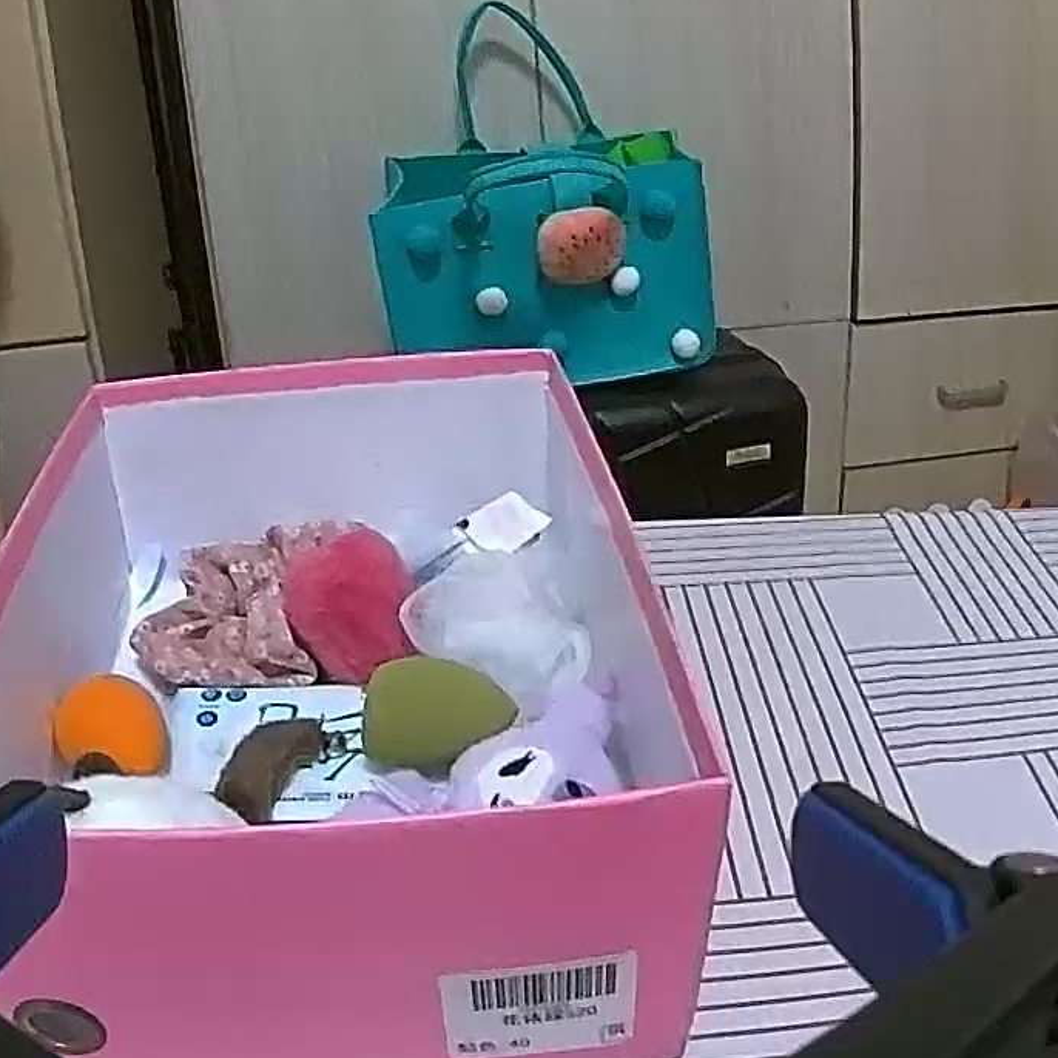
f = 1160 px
For the green sponge at column 424, row 711 to reach the location of the box at column 262, row 961, what distances along the camera's left/right, up/down and forward/back are needed?
[a] 39 mm left, 42 mm down and 116 mm back
[b] 39 mm right, 42 mm down and 116 mm back
[c] 39 mm right, 42 mm up and 116 mm back
[d] 39 mm left, 42 mm up and 116 mm back

a

Does moving the black suitcase at column 708, row 438 to where the green sponge at column 424, row 711 is mean moving it farther from the camera or closer to the camera?
[a] farther
[b] closer

b

Left or right: which way does the teal bag at column 460, row 224 travel to reach the black suitcase at column 708, row 438 in this shot?
[a] right
[b] left

a

Quick one: the green sponge at column 424, row 711 narrower than 90 mm?
[a] Yes
[b] No

a

i need to know: does the green sponge at column 424, row 711 go farther from the camera or closer to the camera when it's moved to the teal bag at column 460, row 224?
[a] farther
[b] closer

a

In this photo, which way must the black suitcase at column 708, row 438 travel vertically to reach the box at column 262, row 961: up or down?
[a] down
[b] up

a

Is the teal bag at column 460, row 224 down or up from the black suitcase at column 708, row 438, going by the image?
[a] up
[b] down

a

